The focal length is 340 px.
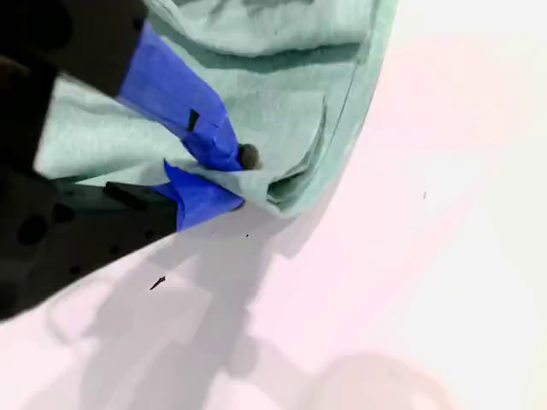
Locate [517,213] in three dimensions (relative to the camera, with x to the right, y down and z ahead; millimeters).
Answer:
(77, 1, 107)

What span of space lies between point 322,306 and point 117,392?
8.5cm

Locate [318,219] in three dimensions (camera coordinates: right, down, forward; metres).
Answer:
(0.015, 0.004, 0.121)

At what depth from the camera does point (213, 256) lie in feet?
0.417

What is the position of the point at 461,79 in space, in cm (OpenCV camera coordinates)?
(6.5, -4.6, 11.8)

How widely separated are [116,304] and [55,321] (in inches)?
1.23

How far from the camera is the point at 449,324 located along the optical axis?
4.10 inches

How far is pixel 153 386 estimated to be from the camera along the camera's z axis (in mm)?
123

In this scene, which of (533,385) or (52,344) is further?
(52,344)

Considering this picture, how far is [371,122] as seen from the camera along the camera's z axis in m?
0.123

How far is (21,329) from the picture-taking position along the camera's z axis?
0.470 feet

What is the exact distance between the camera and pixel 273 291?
0.391ft

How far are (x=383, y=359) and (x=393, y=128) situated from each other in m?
0.078

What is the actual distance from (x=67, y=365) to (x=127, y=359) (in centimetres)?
2.9

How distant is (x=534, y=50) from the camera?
0.115m

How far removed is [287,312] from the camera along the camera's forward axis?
0.116 m

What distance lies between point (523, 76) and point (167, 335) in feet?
0.513

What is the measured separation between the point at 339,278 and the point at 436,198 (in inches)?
1.66

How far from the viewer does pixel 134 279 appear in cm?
13.3
